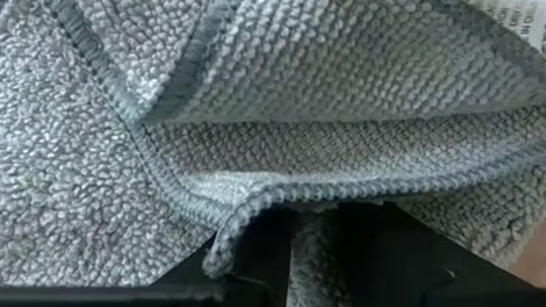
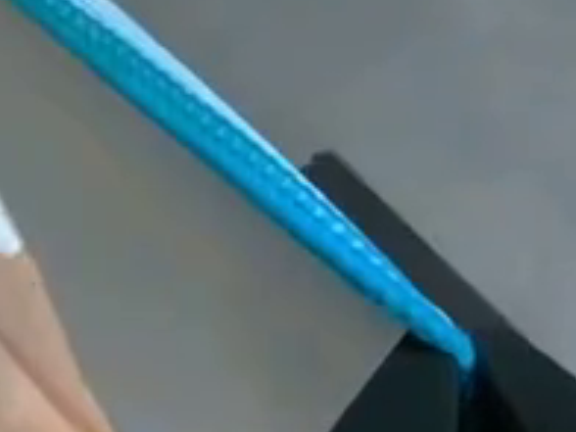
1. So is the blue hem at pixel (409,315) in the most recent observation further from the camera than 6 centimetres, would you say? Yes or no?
yes
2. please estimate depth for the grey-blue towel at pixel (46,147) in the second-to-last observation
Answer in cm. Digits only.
10
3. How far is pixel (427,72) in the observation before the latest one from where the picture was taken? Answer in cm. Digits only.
10
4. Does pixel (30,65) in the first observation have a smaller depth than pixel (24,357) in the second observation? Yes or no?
yes
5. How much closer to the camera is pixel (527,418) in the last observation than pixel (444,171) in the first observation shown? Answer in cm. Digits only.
2
